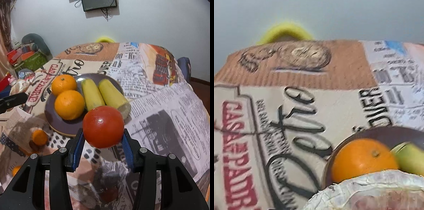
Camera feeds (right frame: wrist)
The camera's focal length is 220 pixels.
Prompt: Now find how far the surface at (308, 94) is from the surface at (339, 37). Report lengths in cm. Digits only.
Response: 96.9

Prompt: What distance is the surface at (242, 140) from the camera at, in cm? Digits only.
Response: 31.5

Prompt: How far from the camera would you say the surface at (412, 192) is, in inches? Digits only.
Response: 3.4

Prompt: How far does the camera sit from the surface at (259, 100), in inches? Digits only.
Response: 15.6

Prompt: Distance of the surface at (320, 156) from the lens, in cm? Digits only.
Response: 27.9

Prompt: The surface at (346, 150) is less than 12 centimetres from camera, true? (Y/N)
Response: N.

